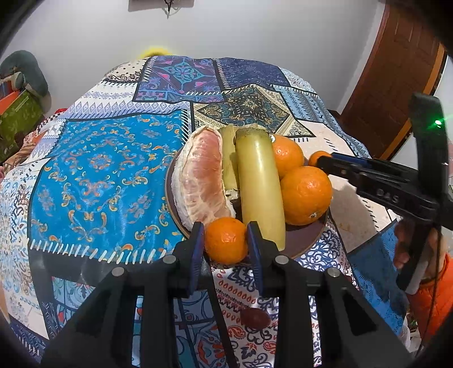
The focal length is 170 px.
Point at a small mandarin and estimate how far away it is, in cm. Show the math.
Location: (226, 240)
Edge pixels: (226, 216), (226, 265)
Span in the image = 265 - 216 = 49 px
Actual span ≈ 3.7 cm
Depth = focal length × actual span / span in the image = 170 × 3.7 / 49 = 12.8 cm
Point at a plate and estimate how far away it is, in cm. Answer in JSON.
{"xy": [307, 241], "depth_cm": 15.8}
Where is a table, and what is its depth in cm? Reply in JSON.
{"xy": [99, 170], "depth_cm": 17.3}
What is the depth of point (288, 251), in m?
0.15
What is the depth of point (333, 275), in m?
0.06
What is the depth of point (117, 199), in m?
0.16
